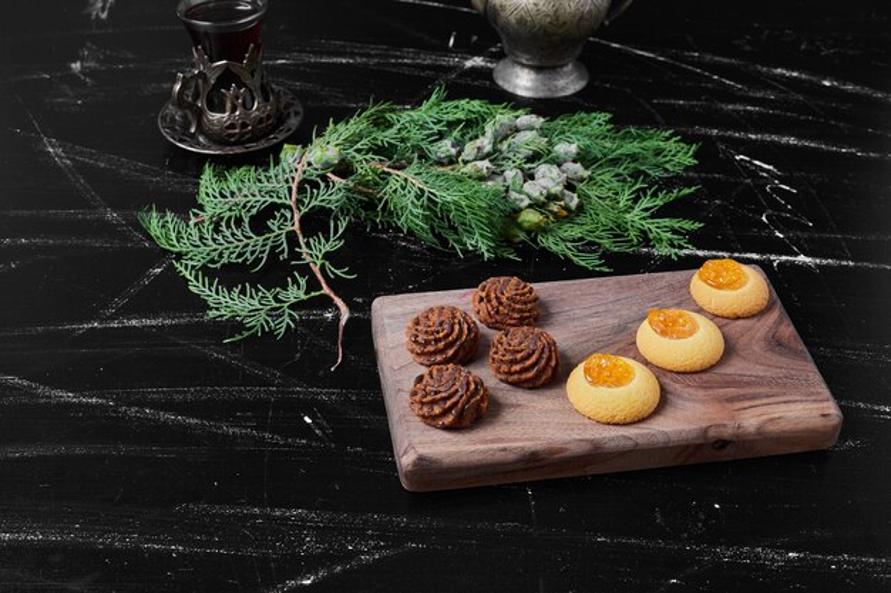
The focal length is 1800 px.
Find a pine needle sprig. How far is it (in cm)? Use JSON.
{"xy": [426, 201], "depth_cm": 107.1}
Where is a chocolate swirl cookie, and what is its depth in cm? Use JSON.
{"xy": [449, 397], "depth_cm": 92.3}
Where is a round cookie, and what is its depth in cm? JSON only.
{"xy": [685, 342], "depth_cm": 95.8}
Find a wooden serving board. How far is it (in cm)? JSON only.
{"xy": [581, 445], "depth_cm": 92.2}
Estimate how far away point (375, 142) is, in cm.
112.1
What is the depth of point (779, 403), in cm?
94.4
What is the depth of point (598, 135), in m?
1.168
